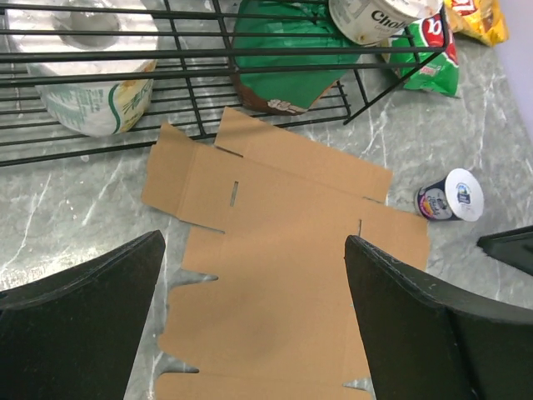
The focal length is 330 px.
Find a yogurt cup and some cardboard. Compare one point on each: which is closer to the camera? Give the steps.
Yogurt cup: pixel (454, 199), depth ≈ 42.3 cm
Cardboard: pixel (275, 321), depth ≈ 36.3 cm
Depths: 36.3 < 42.3
Closer: cardboard
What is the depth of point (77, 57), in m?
0.192
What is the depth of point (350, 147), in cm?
45.8
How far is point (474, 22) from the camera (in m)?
0.576
